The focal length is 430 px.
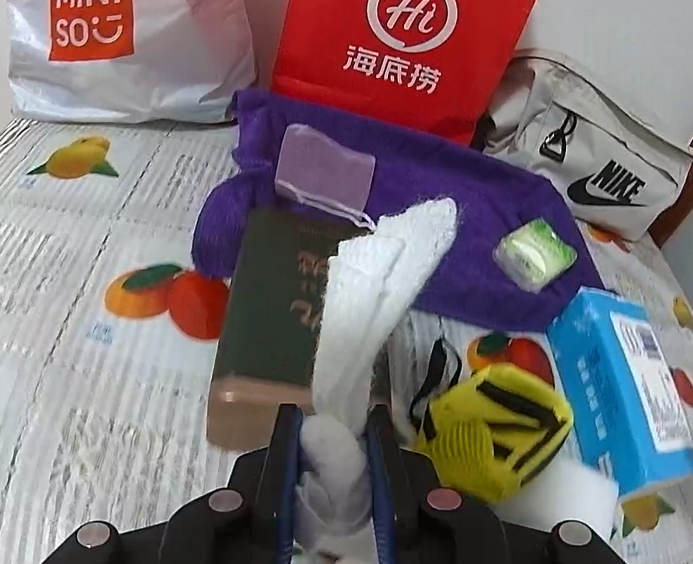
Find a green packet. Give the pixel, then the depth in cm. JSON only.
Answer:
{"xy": [539, 251], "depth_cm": 35.8}

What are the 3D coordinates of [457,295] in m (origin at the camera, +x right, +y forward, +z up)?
(0.078, 0.296, -0.009)

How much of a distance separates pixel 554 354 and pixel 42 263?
39.1 centimetres

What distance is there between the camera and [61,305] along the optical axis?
224 mm

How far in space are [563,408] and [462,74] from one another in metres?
0.331

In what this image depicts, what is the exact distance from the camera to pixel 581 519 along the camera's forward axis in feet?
0.625

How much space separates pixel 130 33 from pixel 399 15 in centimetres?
23.9

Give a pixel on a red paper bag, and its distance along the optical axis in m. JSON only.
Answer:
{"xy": [409, 3], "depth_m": 0.340}

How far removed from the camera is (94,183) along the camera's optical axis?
29.8cm

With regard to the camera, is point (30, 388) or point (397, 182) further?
point (397, 182)

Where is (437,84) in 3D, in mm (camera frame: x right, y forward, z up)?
(94, 403, 203)

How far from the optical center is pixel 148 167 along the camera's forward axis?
328 millimetres

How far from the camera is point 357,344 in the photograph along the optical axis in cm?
12.4

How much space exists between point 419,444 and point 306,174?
9.42 inches

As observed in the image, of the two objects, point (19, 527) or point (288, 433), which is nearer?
point (288, 433)

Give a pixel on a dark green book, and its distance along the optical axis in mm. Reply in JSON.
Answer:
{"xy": [268, 312], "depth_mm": 193}

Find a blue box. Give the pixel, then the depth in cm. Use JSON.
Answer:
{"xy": [626, 383], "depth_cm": 24.6}

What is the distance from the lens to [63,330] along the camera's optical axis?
0.702ft

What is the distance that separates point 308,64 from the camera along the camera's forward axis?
0.392 meters

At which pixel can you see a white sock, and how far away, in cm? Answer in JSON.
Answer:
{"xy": [374, 305], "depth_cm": 12.8}

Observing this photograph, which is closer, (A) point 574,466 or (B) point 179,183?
(A) point 574,466

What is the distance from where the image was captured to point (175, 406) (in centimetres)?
21.0

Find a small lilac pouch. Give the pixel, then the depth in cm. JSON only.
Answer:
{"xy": [326, 163], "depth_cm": 38.0}
